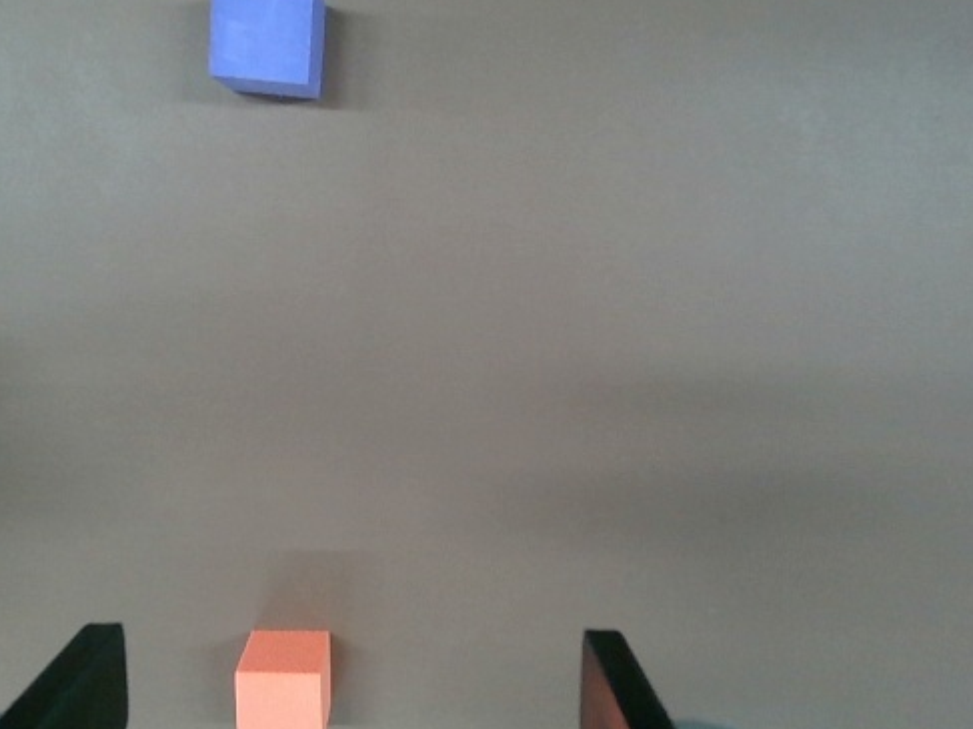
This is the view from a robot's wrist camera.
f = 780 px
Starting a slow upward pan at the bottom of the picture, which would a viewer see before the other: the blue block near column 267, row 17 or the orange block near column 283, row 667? The orange block.
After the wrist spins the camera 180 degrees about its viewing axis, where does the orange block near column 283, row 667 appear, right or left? Right.
